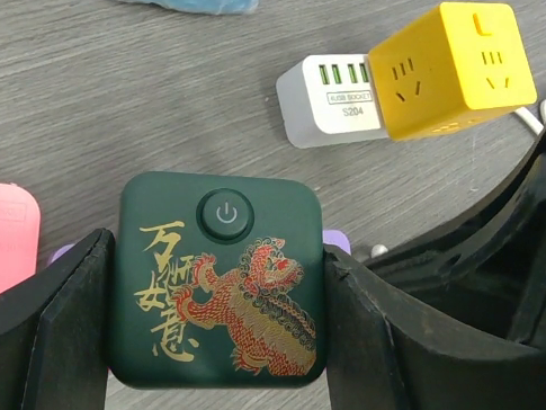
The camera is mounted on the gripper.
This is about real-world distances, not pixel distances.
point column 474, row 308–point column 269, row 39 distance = 217 mm
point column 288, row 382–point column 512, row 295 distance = 78 mm
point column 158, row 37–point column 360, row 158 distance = 153 mm
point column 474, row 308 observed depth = 163 mm
